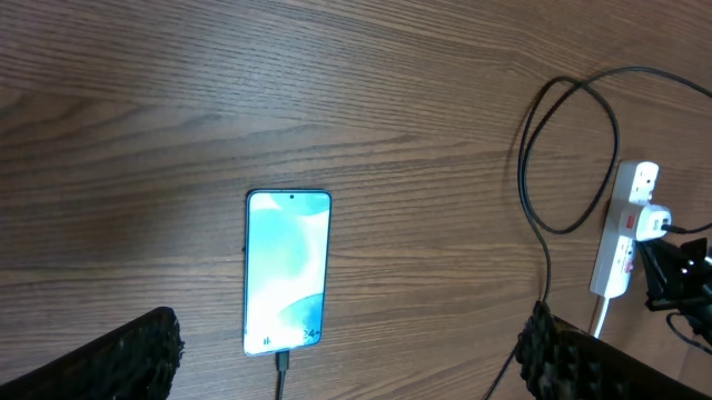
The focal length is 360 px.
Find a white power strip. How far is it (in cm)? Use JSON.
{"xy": [636, 176], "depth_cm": 49.7}
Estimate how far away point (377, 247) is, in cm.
37.6
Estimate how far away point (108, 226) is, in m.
0.271
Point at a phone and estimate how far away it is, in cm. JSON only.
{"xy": [287, 218], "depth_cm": 31.9}
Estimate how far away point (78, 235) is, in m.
0.265
